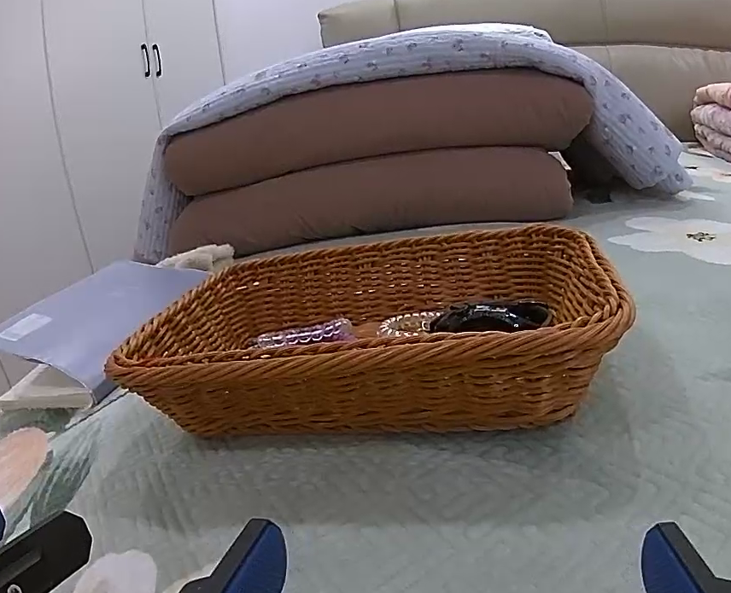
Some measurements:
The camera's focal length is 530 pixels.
How far away from the viewer does the spot at pixel x=528, y=238 sit? Tell me briefly.

The depth is 36.7 centimeters.

Give the depth of the spot at pixel x=189, y=512 relative to the camera. Tell me briefly.

Close to 24.3 centimeters.

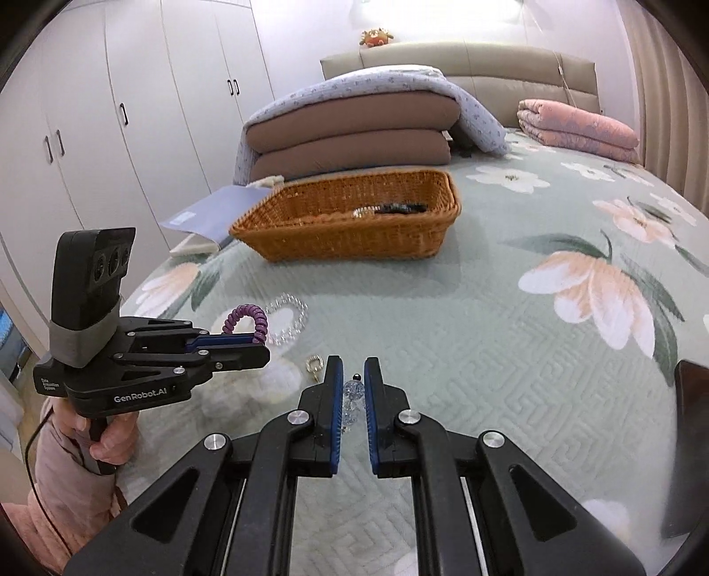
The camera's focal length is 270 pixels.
How far away from the viewer does the spot at pixel x=443, y=408 sit? Tell me briefly.

The depth is 16.6 centimeters.

Give the depth of the spot at pixel x=250, y=377 relative to the camera. Tell me briefly.

Close to 21.9 centimeters.

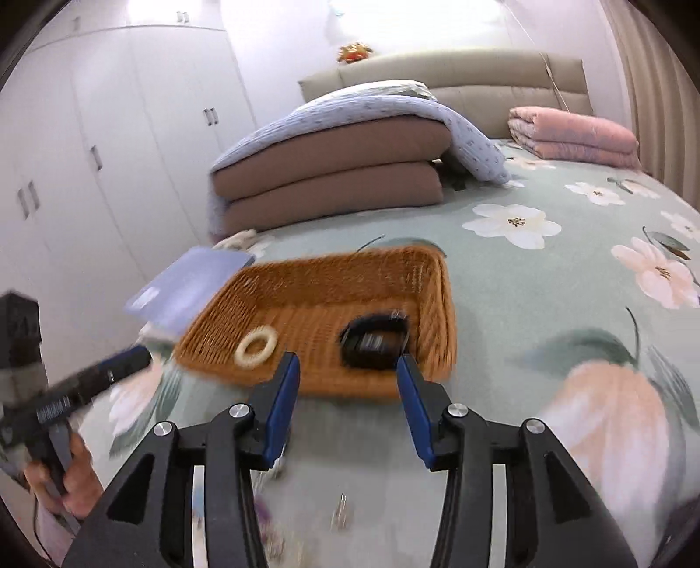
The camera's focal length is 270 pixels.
How far away from the viewer does the spot at pixel x=265, y=154 sit? Tell me briefly.

The depth is 59.3 centimeters.

Give the depth of the spot at pixel x=428, y=114 relative to the camera. Tell me briefly.

Close to 48.2 centimeters.

